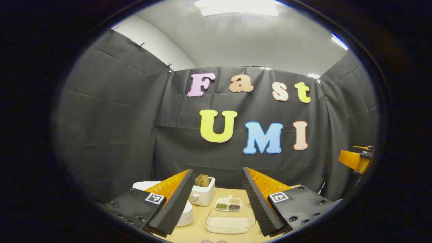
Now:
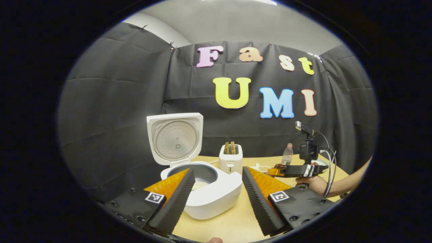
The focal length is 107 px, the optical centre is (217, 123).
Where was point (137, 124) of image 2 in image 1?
[127, 144]
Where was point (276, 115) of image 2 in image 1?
[261, 151]
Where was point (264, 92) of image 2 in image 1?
[250, 127]
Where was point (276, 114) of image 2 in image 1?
[261, 149]
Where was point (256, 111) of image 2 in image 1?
[240, 146]
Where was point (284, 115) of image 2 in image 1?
[270, 151]
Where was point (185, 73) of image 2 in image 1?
[176, 101]
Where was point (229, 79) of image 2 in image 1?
[215, 112]
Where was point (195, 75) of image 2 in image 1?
[185, 104]
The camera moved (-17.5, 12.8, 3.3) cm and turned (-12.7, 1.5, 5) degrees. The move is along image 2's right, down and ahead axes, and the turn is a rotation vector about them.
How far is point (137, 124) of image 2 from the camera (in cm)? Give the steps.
Same point in image 1: (127, 144)
Lens distortion: too large to triangulate
Depth ~ 74.5 cm
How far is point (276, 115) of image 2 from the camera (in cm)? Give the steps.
Same point in image 1: (261, 151)
Lens distortion: too large to triangulate
Depth ~ 90.8 cm
